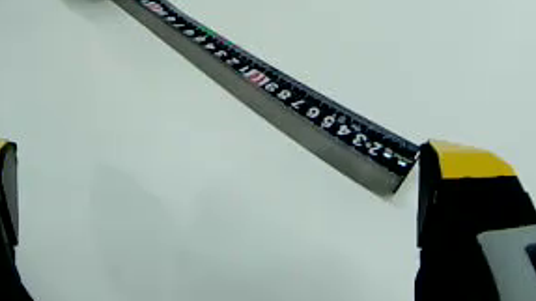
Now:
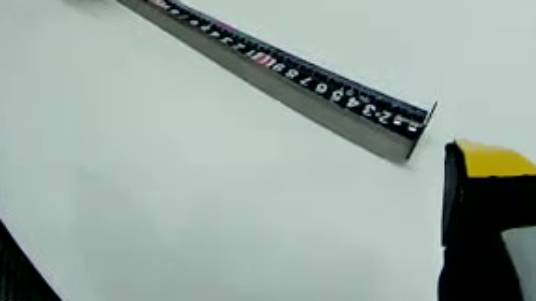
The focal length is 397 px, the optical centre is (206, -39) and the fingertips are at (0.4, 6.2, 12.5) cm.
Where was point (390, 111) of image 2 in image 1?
[381, 143]
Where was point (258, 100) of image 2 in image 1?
[249, 119]
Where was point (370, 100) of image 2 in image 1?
[362, 129]
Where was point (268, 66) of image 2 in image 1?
[260, 85]
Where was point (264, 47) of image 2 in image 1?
[258, 64]
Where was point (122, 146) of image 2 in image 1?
[108, 156]
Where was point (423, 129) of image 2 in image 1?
[412, 165]
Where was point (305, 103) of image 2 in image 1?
[295, 127]
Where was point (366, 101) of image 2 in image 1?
[358, 130]
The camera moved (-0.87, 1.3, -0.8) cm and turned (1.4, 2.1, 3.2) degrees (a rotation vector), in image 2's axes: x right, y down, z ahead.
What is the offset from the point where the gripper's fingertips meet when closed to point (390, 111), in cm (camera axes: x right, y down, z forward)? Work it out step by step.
Same point in image 1: (381, 143)
Lens distortion: too large to triangulate
Depth by eye ≈ 18.0 cm
Right of the camera ≈ 9.6 cm
Down from the camera ≈ 7.8 cm
Offset = (right, down, depth) − fingertips = (9.6, 7.8, 18.0) − (0.4, 6.2, 12.5) = (9.2, 1.6, 5.5) cm
Between the fingers? no
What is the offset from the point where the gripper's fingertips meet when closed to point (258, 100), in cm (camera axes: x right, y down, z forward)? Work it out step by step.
Same point in image 1: (249, 119)
Lens distortion: too large to triangulate
Depth by eye ≈ 22.0 cm
Right of the camera ≈ 3.0 cm
Down from the camera ≈ 8.0 cm
Offset = (right, down, depth) − fingertips = (3.0, 8.0, 22.0) − (0.4, 6.2, 12.5) = (2.6, 1.8, 9.5) cm
Between the fingers? no
